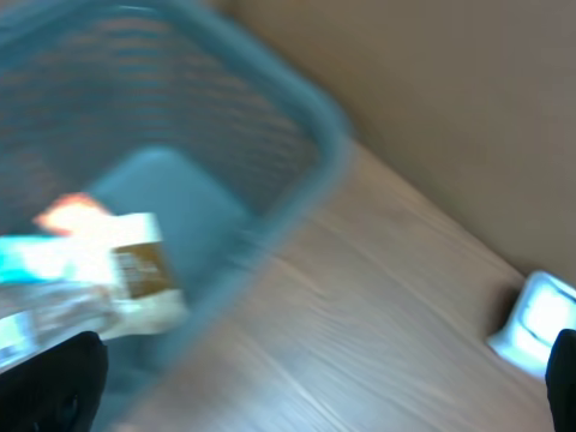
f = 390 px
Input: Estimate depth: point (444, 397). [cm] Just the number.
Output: 54.9
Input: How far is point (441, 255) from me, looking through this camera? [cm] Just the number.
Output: 64.1
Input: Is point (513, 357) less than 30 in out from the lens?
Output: yes
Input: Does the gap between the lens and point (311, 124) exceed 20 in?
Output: no
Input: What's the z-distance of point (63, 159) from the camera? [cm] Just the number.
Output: 45.2
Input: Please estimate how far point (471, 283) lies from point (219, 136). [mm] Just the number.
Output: 464
